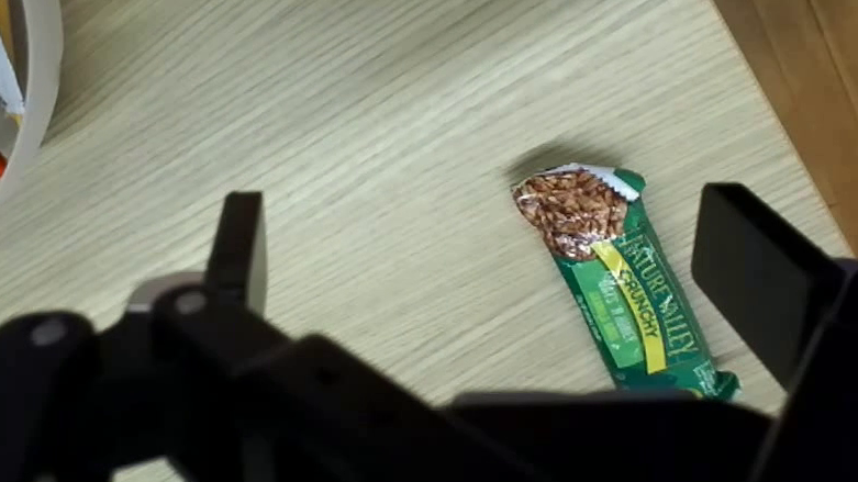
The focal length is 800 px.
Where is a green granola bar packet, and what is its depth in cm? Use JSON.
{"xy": [579, 200], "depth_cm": 33.8}
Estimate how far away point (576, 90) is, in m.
0.34
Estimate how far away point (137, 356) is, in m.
0.11
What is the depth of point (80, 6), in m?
0.36
